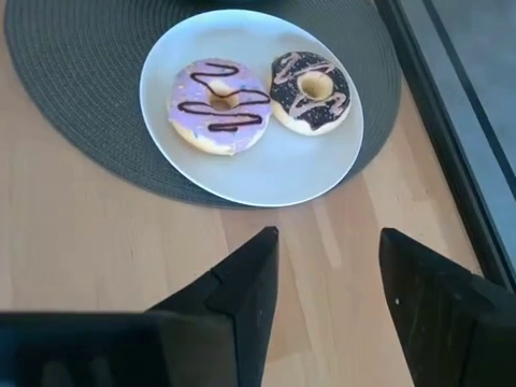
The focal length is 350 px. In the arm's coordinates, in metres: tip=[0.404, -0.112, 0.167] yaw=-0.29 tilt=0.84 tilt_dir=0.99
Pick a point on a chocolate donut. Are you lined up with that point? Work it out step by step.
Chocolate donut: at (310, 85)
Going straight down, the gripper lands at: (243, 313)
Offset right in the image ≈ 0.040 m
Offset up in the image ≈ 0.196 m
Image right, in the arm's axes = (cos(yaw), sin(yaw)) = (cos(-0.29), sin(-0.29)) = (0.958, -0.286)
Image up, in the arm's axes = (-sin(yaw), cos(yaw)) = (0.286, 0.958)
Move = offset right × image right + offset up × image up = 0.040 × (0.958, -0.286) + 0.196 × (0.286, 0.958) = (0.094, 0.176) m
New position = tip + move = (0.404, -0.112) + (0.094, 0.176) = (0.498, 0.064) m
Length of the move = √(0.094² + 0.176²) = 0.200 m
Lined up (within 0.02 m)? 0.200 ≥ 0.02, so no
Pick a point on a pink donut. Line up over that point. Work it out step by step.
Pink donut: at (220, 130)
Going straight down, the gripper lands at: (243, 313)
Offset right in the image ≈ -0.034 m
Offset up in the image ≈ 0.130 m
Image right, in the arm's axes = (cos(yaw), sin(yaw)) = (cos(-0.29), sin(-0.29)) = (0.958, -0.286)
Image up, in the arm's axes = (-sin(yaw), cos(yaw)) = (0.286, 0.958)
Move = offset right × image right + offset up × image up = -0.034 × (0.958, -0.286) + 0.130 × (0.286, 0.958) = (0.005, 0.134) m
New position = tip + move = (0.404, -0.112) + (0.005, 0.134) = (0.409, 0.022) m
Length of the move = √(0.005² + 0.134²) = 0.134 m
Lined up already (within 0.02 m)? 0.134 ≥ 0.02, so no
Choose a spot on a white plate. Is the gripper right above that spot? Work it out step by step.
White plate: at (290, 168)
Going straight down, the gripper lands at: (243, 313)
Offset right in the image ≈ 0.030 m
Offset up in the image ≈ 0.122 m
Image right, in the arm's axes = (cos(yaw), sin(yaw)) = (cos(-0.29), sin(-0.29)) = (0.958, -0.286)
Image up, in the arm's axes = (-sin(yaw), cos(yaw)) = (0.286, 0.958)
Move = offset right × image right + offset up × image up = 0.030 × (0.958, -0.286) + 0.122 × (0.286, 0.958) = (0.064, 0.108) m
New position = tip + move = (0.404, -0.112) + (0.064, 0.108) = (0.468, -0.004) m
Length of the move = √(0.064² + 0.108²) = 0.126 m
Lined up (within 0.02 m)? 0.126 ≥ 0.02, so no
